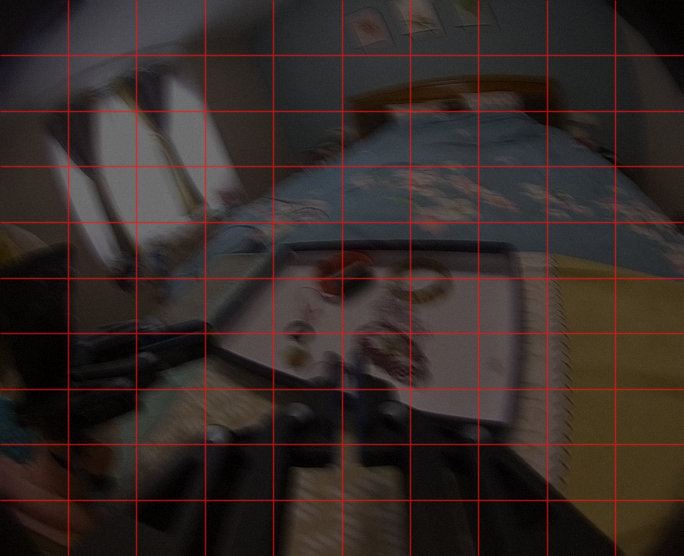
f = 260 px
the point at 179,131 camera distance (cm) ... 183.8
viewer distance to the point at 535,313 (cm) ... 19.0
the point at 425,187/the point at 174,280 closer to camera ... point at 425,187
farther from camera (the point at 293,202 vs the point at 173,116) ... point at 173,116
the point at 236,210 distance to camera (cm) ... 231.3
